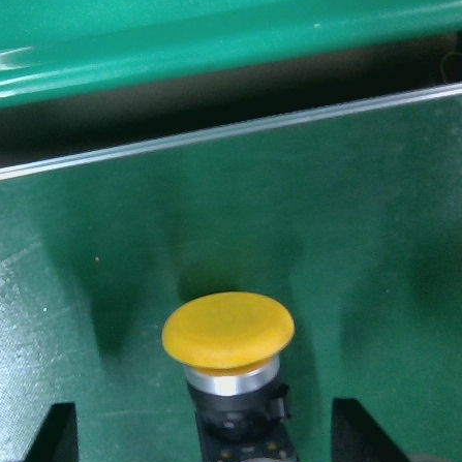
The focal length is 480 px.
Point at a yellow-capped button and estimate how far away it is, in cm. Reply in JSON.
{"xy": [224, 331], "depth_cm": 13.8}
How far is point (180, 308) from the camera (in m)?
0.151
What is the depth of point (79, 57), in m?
0.177
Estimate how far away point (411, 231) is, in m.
0.154
